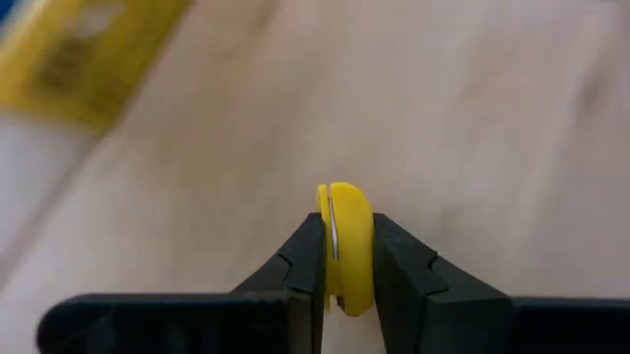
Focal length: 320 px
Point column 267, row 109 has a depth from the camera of 13.6cm.
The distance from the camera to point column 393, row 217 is 11.8cm.
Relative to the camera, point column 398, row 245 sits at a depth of 8.0cm.
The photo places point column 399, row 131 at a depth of 12.7cm.
